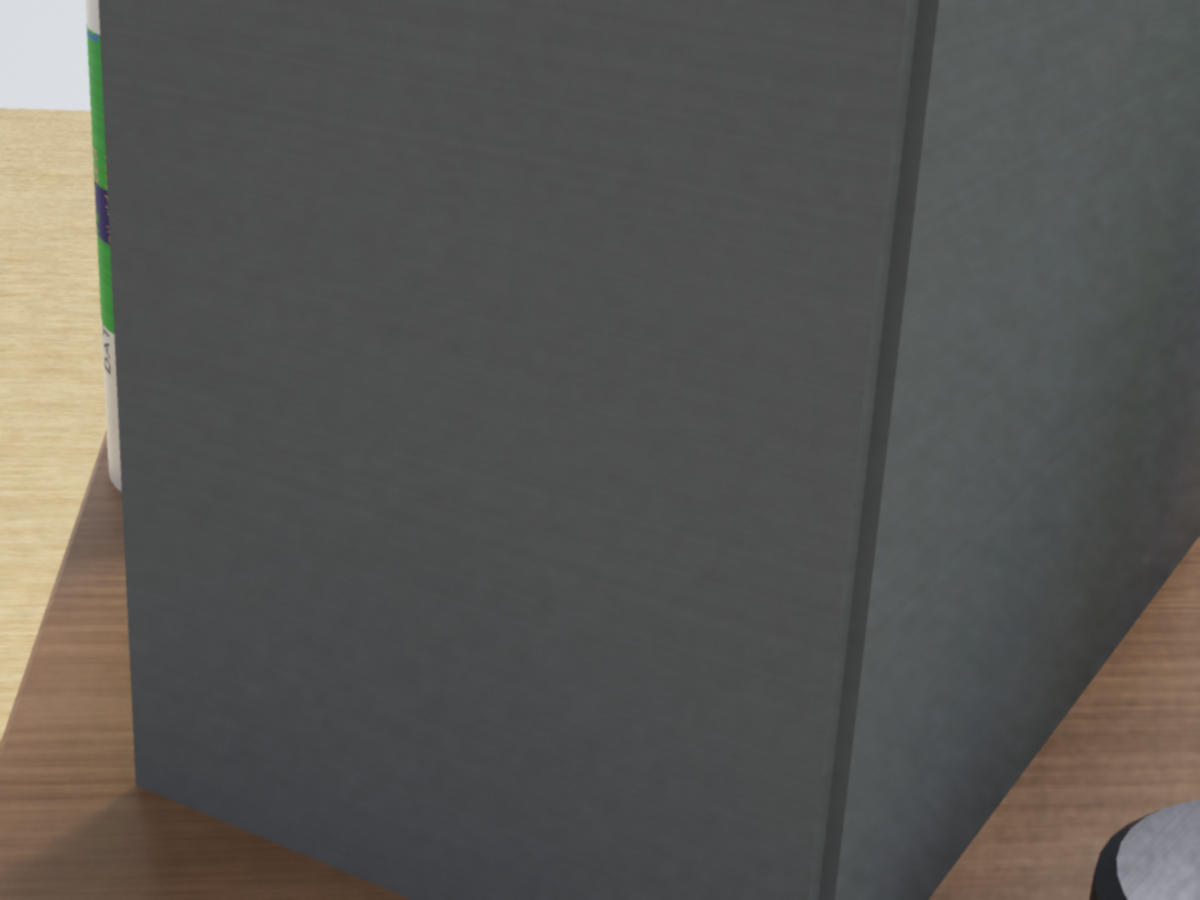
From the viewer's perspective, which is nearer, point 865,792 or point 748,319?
point 748,319

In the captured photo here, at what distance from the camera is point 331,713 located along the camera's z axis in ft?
1.42

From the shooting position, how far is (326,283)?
0.40 m

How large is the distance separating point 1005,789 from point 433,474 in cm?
18.9

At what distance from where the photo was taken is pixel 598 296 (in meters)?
0.36

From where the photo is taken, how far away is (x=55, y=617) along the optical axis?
1.832 feet

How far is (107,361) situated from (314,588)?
0.24 metres

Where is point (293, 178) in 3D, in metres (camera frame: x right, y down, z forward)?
(-0.064, -0.056, 0.391)

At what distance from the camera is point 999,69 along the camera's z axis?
1.154ft

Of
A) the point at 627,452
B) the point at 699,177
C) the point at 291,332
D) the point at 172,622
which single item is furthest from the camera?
the point at 172,622

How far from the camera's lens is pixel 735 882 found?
1.272 ft

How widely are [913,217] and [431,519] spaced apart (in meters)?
0.13

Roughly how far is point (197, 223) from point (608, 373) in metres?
0.10

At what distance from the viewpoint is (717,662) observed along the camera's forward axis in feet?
1.23

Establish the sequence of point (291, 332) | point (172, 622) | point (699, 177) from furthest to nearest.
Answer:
1. point (172, 622)
2. point (291, 332)
3. point (699, 177)

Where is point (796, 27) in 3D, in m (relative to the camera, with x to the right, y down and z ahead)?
(0.034, -0.073, 0.324)

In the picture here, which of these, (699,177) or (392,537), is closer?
(699,177)

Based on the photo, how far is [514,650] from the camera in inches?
15.72

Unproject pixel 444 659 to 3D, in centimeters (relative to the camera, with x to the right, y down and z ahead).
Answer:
(-3.4, 4.6, 41.0)

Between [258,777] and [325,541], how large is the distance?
0.07m

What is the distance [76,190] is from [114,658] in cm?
390.1

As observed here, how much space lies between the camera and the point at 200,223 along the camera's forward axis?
1.340 feet
